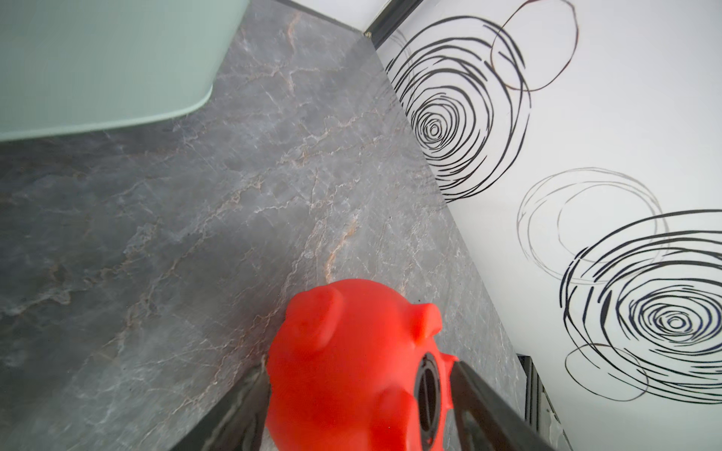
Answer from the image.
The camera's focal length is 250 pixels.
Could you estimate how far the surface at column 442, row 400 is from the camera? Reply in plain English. Approximately 15.0 cm.
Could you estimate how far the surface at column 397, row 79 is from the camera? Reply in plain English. Approximately 53.6 cm.
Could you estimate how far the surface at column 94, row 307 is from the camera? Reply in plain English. Approximately 12.6 cm.
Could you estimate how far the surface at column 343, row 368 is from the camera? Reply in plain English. Approximately 10.6 cm.
